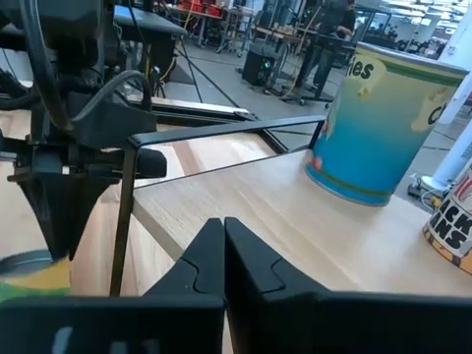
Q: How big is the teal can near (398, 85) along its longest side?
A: about 9.6 centimeters
